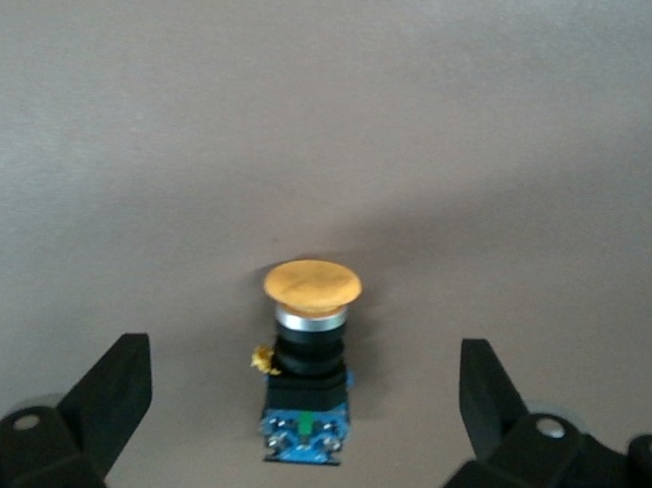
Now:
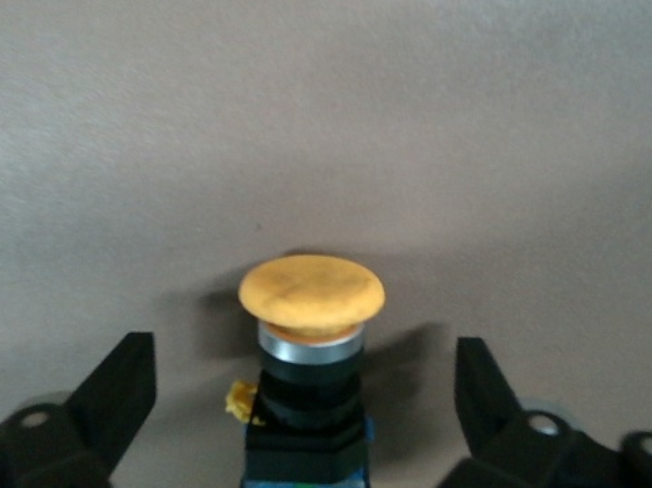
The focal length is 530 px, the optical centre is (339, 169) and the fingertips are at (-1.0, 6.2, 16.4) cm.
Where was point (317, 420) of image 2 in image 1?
[315, 369]
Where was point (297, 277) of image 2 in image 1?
[303, 275]
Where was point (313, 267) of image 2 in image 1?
[313, 268]
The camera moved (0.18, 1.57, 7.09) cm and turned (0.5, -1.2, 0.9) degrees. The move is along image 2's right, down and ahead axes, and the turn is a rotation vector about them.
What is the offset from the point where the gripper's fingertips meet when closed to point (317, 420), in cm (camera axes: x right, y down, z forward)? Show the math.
Match in image 1: (315, 369)
Lens distortion: small
With the camera's turn undone = (315, 369) rotated by (-0.5, 1.2, -0.9) degrees = (329, 374)
Parallax in y = 374 - 420 = -46 px
Pixels from centre = 374 - 169 = 205 px
Depth = (focal length × move down - pixels from centre × move ahead) / parallax = (530 × 1.57 - 205 × 7.09) / (-46) = (832.1 - 1453.45) / (-46) = -621.35 / (-46) = 13.5 cm
Right of the camera = (x - centre x) × depth / focal length = (317 - 339) × 13.5 / 530 = -0.6 cm
Down from the camera = (y - centre y) × depth / focal length = (420 - 169) × 13.5 / 530 = 6.4 cm
Offset = (right, down, depth) - fingertips = (-0.6, 6.4, 13.5) - (-1.0, 6.2, 16.4) = (0.4, 0.2, -2.9) cm
Between the fingers? maybe
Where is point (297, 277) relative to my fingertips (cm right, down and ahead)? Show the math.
Match in image 1: (303, 275)
Lens distortion: small
With the camera's turn undone = (303, 275) rotated by (-0.5, 1.2, -0.9) degrees = (316, 280)
Parallax in x = 316 - 297 = 19 px
Pixels from centre = 316 - 339 = -23 px
Depth = (focal length × move right - pixels from centre × move ahead) / parallax = (530 × 0.18 - (-23) × 7.09) / 19 = (95.4 - (-163.07)) / 19 = 258.47 / 19 = 13.6 cm
Right of the camera = (x - centre x) × depth / focal length = (297 - 339) × 13.6 / 530 = -1.1 cm
Down from the camera = (y - centre y) × depth / focal length = (277 - 169) × 13.6 / 530 = 2.8 cm
Offset = (right, down, depth) - fingertips = (-1.1, 2.8, 13.6) - (-1.0, 6.2, 16.4) = (-0.1, -3.4, -2.8) cm
Between the fingers? no
